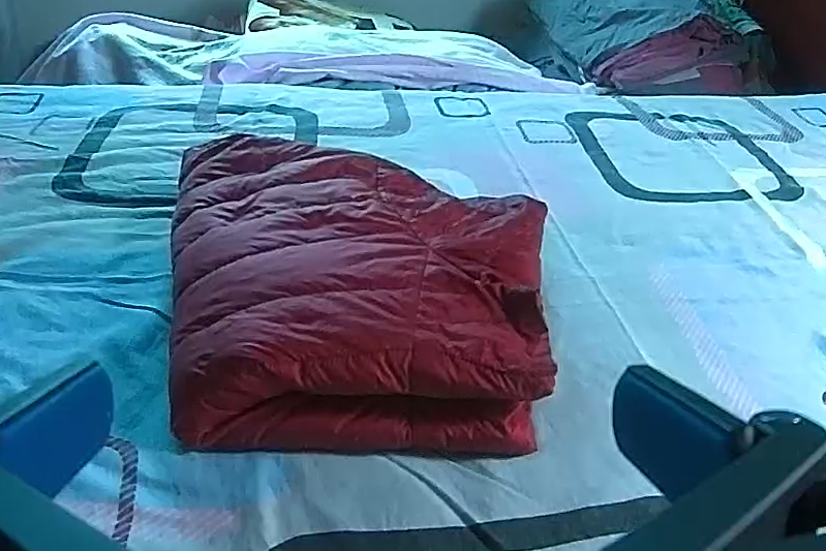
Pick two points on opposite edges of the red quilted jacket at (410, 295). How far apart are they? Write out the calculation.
Real size ≈ 13.0 cm
Edge pixels: (173, 291), (539, 298)
Apparent size = √((539 − 173)² + (298 − 291)²) = 366 px
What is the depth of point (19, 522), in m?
0.068
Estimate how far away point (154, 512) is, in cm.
20.1
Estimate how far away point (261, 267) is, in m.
0.268
